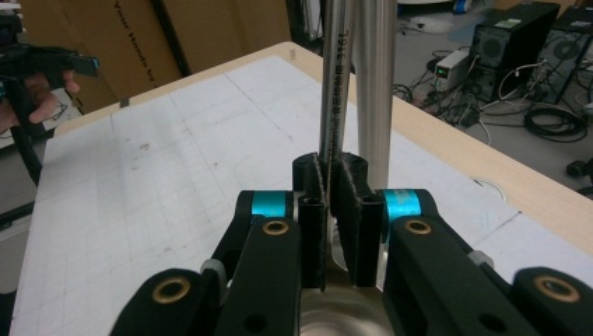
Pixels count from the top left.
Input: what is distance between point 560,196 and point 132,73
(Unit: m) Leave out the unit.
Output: 1.744
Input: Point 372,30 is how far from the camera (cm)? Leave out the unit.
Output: 13.1
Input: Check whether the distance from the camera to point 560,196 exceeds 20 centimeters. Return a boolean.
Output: true
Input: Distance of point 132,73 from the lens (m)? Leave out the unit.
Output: 1.555
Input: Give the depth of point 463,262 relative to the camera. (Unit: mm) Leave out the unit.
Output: 56
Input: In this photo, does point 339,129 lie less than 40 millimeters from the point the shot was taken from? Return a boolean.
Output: false
